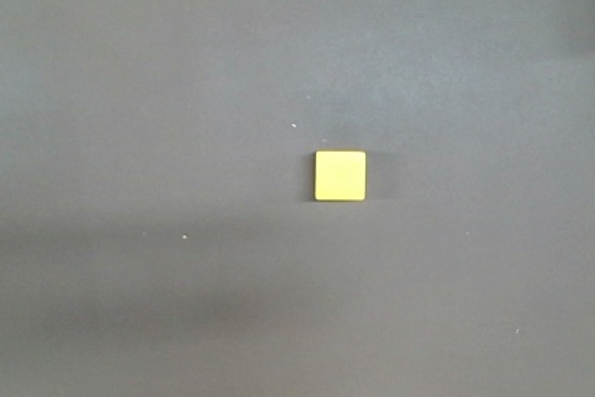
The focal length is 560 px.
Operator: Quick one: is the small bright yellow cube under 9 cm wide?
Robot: Yes
